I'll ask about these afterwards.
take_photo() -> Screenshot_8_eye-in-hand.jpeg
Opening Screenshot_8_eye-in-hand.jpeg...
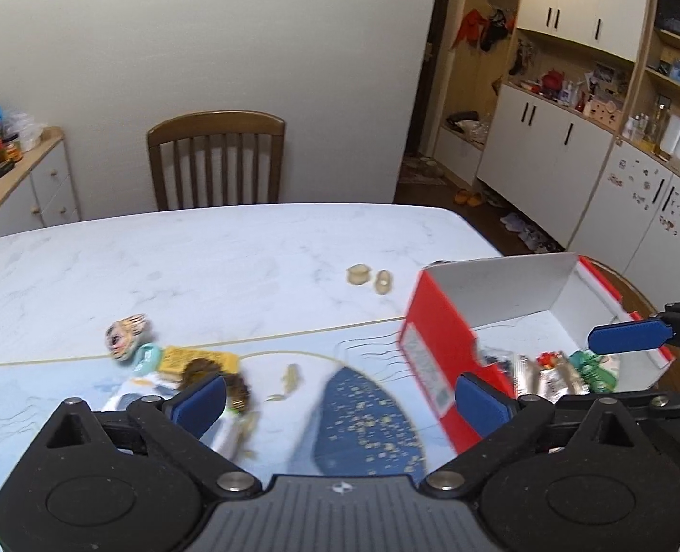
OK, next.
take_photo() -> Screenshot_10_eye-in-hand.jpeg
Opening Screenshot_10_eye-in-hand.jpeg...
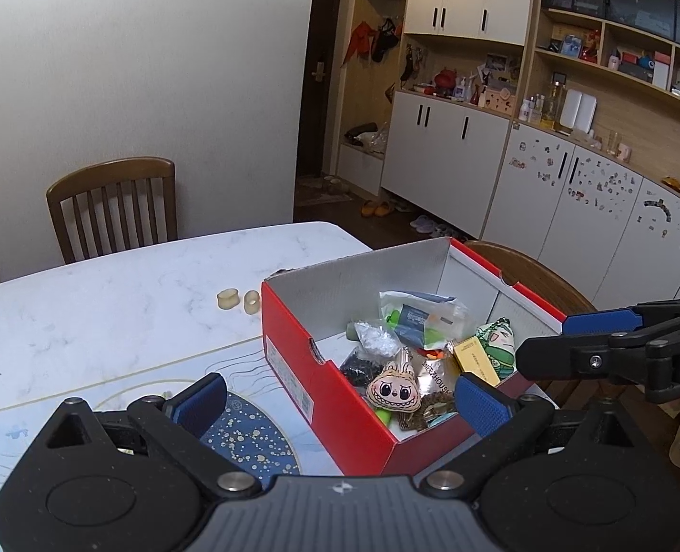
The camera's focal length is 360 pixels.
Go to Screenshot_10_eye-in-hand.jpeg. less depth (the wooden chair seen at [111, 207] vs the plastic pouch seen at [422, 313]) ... the plastic pouch
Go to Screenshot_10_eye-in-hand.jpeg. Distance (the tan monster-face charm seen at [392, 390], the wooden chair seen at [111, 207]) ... 114.2 centimeters
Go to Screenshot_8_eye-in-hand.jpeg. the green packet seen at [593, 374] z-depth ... 35.6 centimeters
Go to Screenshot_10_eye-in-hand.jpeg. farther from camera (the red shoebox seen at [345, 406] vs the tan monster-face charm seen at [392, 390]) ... the tan monster-face charm
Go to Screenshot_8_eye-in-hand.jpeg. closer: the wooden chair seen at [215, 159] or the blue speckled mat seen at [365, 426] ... the blue speckled mat
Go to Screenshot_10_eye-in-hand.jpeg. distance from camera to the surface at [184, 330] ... 42.4 centimeters
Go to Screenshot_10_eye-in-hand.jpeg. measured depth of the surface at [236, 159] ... 127.3 centimeters
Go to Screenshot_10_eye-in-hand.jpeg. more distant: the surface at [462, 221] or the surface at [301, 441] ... the surface at [462, 221]
